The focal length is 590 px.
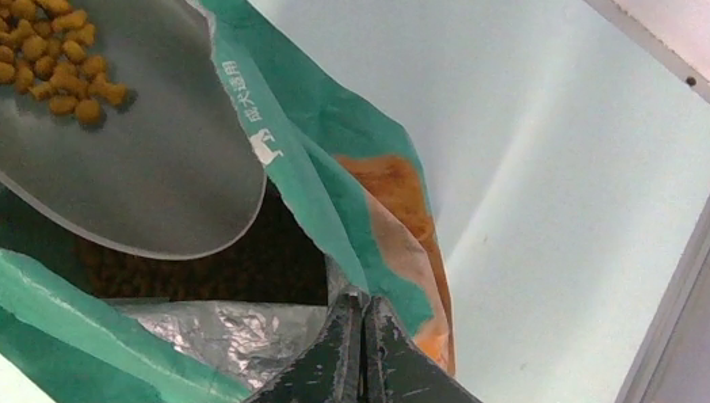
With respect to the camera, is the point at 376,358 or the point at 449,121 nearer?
the point at 376,358

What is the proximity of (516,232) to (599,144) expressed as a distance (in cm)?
12.2

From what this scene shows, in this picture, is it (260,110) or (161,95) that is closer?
(260,110)

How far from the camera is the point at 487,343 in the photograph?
50.4cm

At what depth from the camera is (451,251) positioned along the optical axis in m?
0.50

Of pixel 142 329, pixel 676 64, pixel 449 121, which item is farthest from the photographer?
pixel 676 64

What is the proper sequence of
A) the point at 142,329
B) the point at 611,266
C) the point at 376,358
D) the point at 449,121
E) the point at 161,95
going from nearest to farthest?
the point at 376,358, the point at 142,329, the point at 161,95, the point at 449,121, the point at 611,266

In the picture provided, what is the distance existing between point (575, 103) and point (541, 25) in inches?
3.09

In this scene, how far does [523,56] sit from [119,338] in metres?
0.48

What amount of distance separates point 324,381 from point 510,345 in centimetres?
45.7

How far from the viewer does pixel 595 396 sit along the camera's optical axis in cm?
53.2

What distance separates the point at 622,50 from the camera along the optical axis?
22.14 inches

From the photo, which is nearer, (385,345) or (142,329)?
(385,345)

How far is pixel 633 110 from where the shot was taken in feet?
1.84

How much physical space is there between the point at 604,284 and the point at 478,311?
0.440 ft

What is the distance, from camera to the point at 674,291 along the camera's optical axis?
0.57 meters

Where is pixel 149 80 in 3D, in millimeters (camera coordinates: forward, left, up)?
(176, 61, 36)

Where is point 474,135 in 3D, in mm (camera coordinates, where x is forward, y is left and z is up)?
(513, -105, 57)

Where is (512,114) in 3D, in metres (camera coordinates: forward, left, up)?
(0.525, -0.141, 0.077)

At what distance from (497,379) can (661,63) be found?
35.4 cm

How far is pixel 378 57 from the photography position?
49.4cm

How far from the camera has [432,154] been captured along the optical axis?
19.71 inches

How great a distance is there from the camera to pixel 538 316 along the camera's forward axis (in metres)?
0.52
